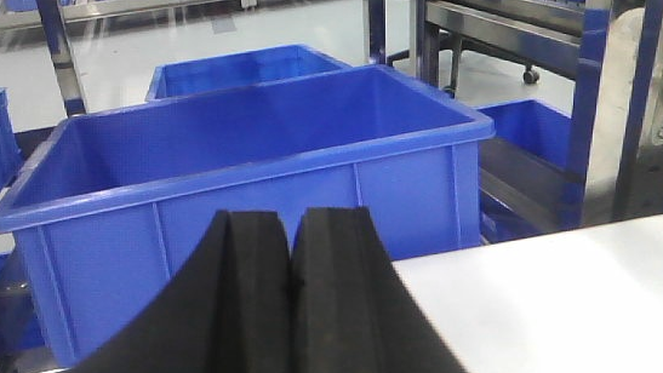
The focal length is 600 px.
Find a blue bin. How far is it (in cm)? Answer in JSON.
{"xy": [112, 204], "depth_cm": 52.1}
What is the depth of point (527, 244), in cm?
58.8
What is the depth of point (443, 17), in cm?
112.0
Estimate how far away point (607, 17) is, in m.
0.548
